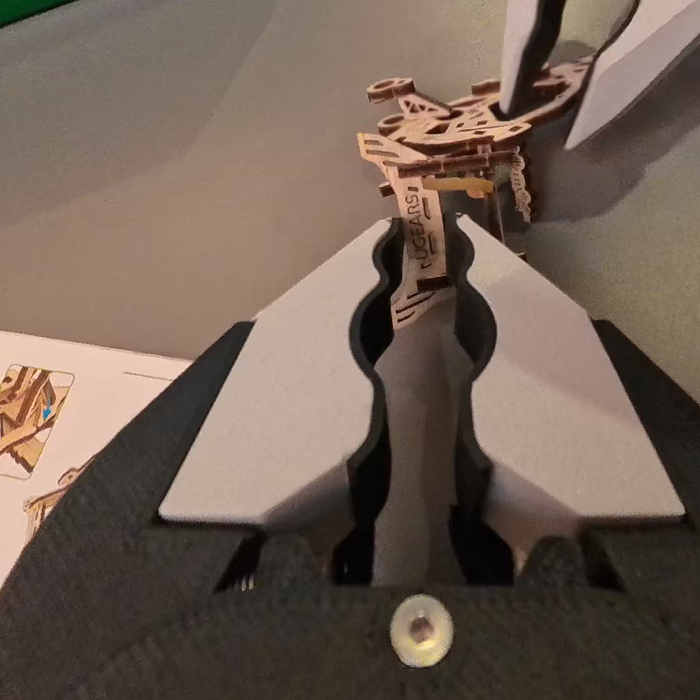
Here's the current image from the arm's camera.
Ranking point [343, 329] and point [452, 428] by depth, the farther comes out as point [452, 428].
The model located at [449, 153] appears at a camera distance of 138 millimeters.
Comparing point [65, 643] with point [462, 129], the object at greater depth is point [462, 129].
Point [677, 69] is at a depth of 164 millimeters.
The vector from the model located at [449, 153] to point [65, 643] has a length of 128 millimeters.
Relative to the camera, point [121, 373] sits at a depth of 184 millimeters.
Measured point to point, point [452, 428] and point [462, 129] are 90 millimeters apart.
